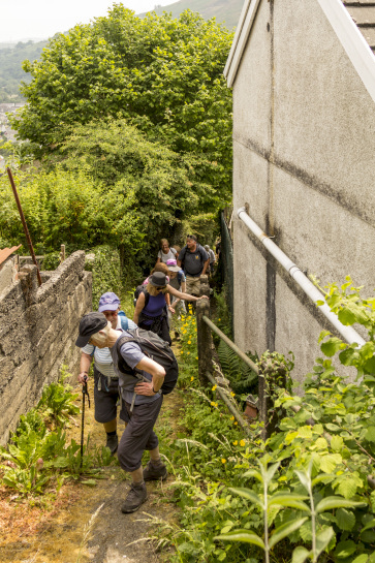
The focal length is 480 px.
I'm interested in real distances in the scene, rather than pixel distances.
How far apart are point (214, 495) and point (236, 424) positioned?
1.73 metres

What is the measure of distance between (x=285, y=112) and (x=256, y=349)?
3516 millimetres

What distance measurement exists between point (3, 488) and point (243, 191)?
545 cm

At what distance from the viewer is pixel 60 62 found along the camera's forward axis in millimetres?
17077

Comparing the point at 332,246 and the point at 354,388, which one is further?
the point at 332,246

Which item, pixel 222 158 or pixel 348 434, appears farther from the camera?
pixel 222 158

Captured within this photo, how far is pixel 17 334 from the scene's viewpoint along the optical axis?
15.3ft

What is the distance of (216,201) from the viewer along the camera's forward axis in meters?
17.7

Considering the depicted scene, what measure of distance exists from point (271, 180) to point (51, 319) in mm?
3137

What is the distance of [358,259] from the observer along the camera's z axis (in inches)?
139

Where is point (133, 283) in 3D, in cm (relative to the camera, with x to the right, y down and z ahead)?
(-142, 5, 1281)

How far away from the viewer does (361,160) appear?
338 cm

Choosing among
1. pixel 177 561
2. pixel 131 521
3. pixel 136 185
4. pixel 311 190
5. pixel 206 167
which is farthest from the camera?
pixel 206 167

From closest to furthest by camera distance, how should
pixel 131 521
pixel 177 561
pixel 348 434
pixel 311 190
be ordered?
pixel 348 434 < pixel 177 561 < pixel 131 521 < pixel 311 190

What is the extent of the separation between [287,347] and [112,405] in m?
2.07

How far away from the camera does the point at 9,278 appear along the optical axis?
582cm

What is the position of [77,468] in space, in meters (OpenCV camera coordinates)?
(-0.94, 1.61, 4.18)

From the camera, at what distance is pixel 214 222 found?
1804cm

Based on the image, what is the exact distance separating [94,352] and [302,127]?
2.93 m

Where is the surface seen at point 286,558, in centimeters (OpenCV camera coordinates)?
(52, 146, 257)

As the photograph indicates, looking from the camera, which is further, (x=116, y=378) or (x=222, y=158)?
(x=222, y=158)

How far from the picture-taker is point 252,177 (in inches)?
272

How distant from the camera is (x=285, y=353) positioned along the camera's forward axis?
560 cm
